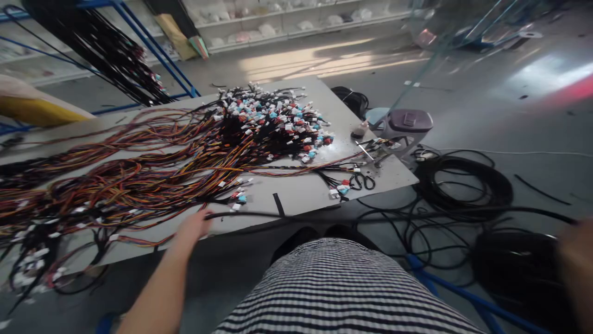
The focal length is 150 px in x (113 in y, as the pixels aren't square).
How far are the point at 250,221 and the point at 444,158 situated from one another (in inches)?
74.22

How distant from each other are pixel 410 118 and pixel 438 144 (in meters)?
0.80

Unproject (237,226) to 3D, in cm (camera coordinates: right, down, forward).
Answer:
(-21.8, 31.9, 61.1)

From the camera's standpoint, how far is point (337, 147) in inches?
29.59

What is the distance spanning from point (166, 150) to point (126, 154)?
20.4 cm

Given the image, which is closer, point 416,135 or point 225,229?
point 225,229

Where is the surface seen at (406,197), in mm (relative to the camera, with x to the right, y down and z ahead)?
(1055, 352, 1324)

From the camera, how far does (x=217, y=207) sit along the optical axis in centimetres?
63.2

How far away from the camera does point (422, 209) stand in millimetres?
1271

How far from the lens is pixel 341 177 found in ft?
2.14

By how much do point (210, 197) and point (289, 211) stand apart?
36.0cm

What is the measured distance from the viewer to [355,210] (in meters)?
1.28

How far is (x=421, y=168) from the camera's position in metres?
1.43

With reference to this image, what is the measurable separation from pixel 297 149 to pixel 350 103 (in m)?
1.39

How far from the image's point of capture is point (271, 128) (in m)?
0.70

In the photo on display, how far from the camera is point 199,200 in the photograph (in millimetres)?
647

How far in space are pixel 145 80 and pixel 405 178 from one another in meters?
2.18

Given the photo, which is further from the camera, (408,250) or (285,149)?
(408,250)

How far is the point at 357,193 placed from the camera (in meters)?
0.62

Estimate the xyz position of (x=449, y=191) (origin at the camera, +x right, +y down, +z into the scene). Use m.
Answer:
(1.444, 0.273, 1.320)
